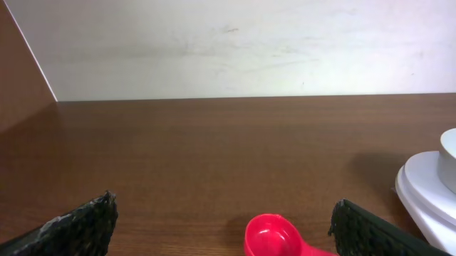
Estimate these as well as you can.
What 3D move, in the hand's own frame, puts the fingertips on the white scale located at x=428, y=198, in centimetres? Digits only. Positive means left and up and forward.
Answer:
[-22.3, -11.0, 12.3]
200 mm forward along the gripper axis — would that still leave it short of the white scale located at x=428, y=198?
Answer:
No.
